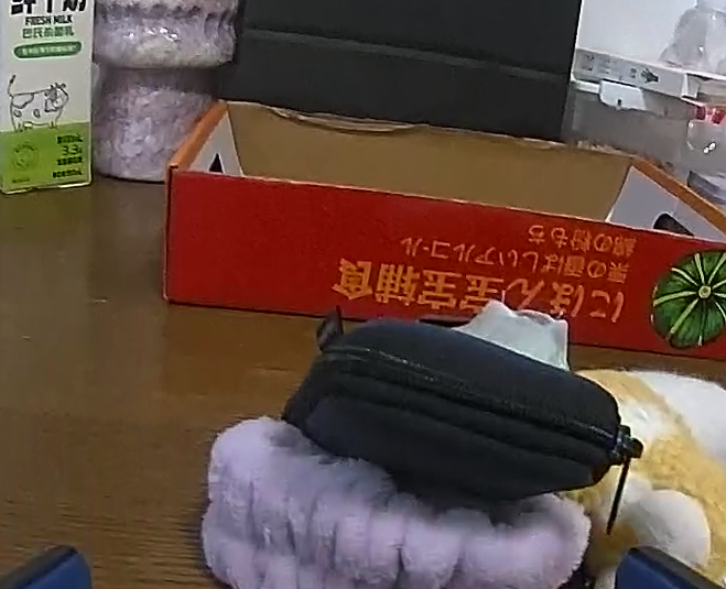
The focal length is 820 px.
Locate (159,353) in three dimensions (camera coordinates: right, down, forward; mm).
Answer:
(-93, 26, 366)

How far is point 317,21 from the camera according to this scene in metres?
0.60

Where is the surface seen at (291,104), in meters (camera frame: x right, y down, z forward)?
(-0.054, -0.146, 0.614)

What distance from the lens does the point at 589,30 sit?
0.71 m

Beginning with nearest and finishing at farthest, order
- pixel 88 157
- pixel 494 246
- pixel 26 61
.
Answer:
1. pixel 494 246
2. pixel 26 61
3. pixel 88 157

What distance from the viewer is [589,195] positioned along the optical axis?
63.6 cm

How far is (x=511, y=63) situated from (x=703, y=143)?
222 millimetres

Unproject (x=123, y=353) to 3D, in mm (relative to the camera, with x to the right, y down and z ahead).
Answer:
(-108, 26, 362)

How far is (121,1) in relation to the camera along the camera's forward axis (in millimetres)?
566

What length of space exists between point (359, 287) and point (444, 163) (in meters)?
0.24

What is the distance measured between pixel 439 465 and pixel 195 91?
505 mm

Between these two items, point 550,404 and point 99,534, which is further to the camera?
point 99,534

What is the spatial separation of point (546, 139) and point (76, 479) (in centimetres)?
47.3

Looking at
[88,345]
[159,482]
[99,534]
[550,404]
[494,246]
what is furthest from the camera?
[494,246]

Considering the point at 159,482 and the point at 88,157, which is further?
the point at 88,157

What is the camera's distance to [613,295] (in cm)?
42.5

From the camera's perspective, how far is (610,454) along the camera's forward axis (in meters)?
0.17

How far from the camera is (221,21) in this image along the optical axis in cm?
59.9

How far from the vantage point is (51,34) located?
54.5 centimetres

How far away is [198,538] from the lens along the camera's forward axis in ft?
0.83

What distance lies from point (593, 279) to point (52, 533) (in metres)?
0.30

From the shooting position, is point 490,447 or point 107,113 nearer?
point 490,447

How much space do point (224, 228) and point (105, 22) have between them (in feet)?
0.90
